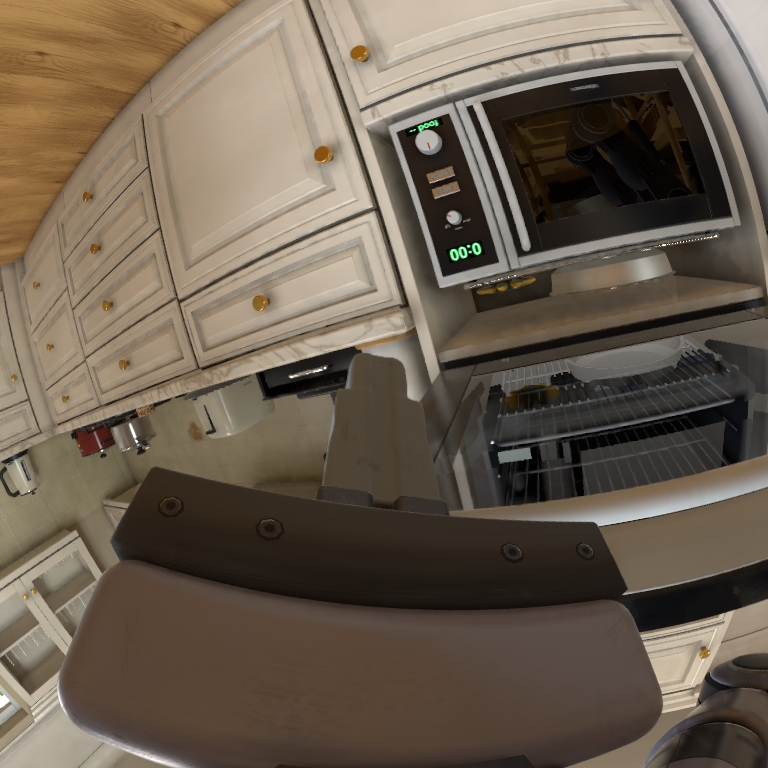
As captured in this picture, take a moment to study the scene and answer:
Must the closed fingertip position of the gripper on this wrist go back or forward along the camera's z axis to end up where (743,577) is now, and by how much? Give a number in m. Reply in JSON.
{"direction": "back", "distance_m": 0.056}

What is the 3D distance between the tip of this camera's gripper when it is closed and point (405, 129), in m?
0.517

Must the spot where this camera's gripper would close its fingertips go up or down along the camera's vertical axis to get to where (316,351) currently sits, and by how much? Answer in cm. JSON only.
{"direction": "up", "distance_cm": 5.5}

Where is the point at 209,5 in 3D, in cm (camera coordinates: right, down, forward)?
(-39.6, -85.8, 48.5)

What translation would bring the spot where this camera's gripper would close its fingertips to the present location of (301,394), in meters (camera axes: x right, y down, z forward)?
(-0.189, 0.024, 0.724)

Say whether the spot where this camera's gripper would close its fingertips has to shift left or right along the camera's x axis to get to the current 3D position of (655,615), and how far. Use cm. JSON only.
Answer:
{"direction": "right", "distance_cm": 12.7}

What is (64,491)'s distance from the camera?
1.655 meters

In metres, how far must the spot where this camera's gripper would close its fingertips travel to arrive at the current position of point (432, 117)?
0.520

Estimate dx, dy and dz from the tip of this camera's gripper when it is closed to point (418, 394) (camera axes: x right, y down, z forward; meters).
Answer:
(0.064, 0.018, 0.503)

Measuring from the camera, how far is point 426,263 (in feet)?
2.158

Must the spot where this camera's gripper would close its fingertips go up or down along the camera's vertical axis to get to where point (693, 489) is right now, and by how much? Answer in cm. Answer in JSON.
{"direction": "down", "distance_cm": 4.1}

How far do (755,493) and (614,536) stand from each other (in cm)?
8.9

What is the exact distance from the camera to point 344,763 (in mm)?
28

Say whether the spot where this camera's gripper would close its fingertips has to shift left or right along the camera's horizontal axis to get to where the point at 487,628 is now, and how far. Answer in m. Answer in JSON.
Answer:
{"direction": "right", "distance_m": 0.020}

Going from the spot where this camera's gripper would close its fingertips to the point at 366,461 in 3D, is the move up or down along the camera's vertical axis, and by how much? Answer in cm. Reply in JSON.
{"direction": "down", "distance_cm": 1.8}

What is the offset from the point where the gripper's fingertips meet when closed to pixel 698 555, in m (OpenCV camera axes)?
(0.147, 0.077, -0.035)

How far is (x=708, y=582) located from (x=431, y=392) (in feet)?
1.332

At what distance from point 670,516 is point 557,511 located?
0.080 metres

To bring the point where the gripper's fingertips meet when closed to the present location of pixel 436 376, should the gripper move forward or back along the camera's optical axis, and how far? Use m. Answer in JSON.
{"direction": "forward", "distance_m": 0.450}

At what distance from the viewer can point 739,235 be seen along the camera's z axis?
0.398 m
